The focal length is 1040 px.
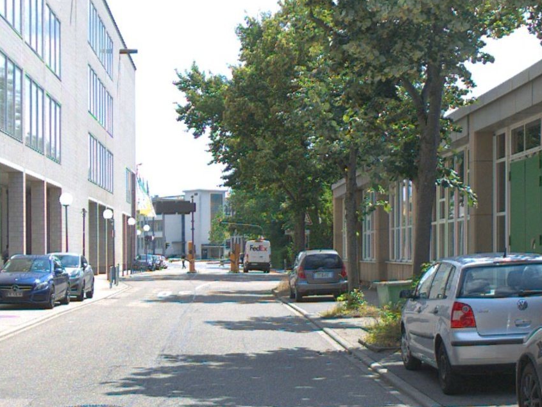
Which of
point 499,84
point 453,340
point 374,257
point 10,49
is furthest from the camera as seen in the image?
point 374,257

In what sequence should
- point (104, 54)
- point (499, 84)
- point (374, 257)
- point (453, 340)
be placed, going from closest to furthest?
1. point (453, 340)
2. point (499, 84)
3. point (374, 257)
4. point (104, 54)

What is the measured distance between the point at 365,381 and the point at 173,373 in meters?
2.55

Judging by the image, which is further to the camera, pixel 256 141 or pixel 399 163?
pixel 256 141

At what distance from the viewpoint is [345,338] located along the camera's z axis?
61.8ft

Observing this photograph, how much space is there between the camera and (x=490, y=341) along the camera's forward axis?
11.0m

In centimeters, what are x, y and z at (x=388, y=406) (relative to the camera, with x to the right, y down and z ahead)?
(123, 203, 1082)

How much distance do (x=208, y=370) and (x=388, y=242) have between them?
27065 millimetres

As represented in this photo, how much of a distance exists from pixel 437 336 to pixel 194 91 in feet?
198

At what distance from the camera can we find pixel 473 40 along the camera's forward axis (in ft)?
52.4

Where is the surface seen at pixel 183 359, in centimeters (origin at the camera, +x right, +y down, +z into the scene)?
(-131, 222, 1535)

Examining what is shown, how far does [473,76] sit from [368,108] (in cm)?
167

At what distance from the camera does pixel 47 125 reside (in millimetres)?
50147

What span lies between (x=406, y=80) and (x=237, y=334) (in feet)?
19.0

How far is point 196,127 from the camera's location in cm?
7332

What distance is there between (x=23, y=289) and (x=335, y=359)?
49.2 ft

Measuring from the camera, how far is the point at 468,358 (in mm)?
11060

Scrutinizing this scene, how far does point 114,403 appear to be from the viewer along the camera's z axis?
427 inches

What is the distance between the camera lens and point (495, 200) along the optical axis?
25.2m

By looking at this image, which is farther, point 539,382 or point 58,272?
point 58,272

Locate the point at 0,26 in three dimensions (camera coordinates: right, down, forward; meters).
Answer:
(-10.33, -6.42, 39.66)

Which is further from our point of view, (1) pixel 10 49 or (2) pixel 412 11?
(1) pixel 10 49

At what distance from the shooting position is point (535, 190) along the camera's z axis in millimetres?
22213
